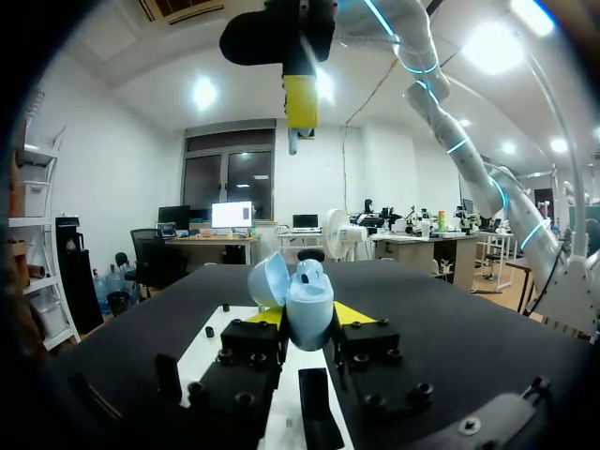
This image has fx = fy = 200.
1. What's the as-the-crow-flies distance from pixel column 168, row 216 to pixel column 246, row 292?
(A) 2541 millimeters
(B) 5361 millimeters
A
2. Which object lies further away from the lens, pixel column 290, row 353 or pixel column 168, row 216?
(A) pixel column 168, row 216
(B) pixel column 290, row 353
A
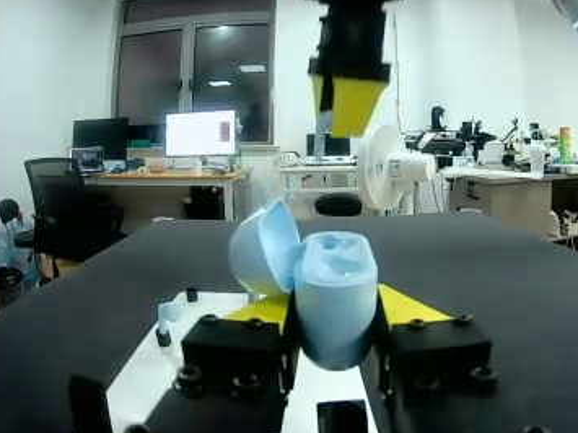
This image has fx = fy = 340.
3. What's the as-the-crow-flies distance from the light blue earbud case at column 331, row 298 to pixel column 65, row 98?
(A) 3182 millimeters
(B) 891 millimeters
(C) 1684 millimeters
A
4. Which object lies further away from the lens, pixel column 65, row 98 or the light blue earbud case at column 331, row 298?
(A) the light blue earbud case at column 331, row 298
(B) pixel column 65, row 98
B
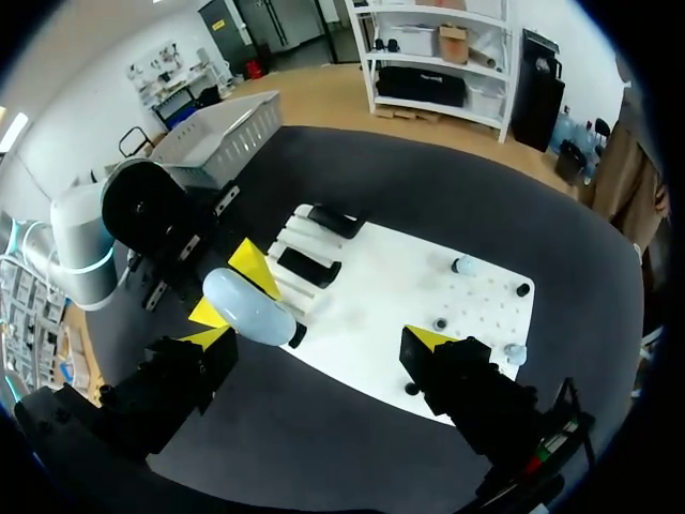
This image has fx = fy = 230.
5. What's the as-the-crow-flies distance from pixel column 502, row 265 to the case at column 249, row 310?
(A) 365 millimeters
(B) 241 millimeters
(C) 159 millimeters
B
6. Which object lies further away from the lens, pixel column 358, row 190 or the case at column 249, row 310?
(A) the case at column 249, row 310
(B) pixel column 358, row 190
B
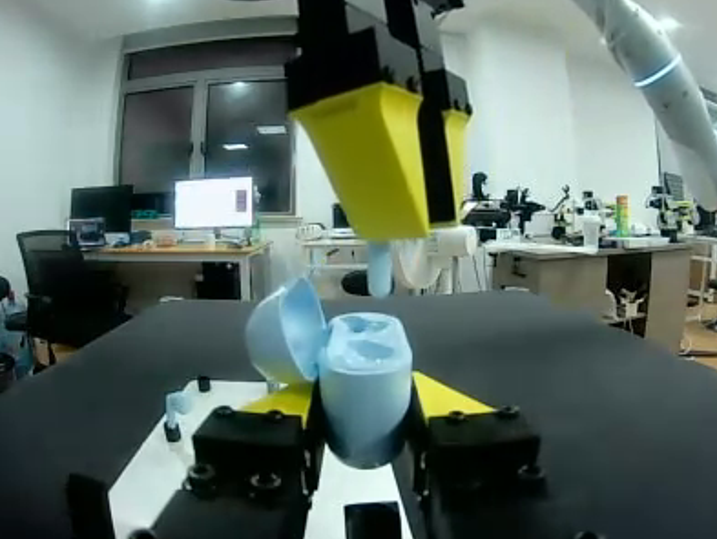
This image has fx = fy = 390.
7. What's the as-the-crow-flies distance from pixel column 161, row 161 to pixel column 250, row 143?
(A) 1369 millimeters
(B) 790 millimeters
B
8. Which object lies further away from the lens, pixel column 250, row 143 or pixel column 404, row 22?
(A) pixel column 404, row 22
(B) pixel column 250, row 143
B
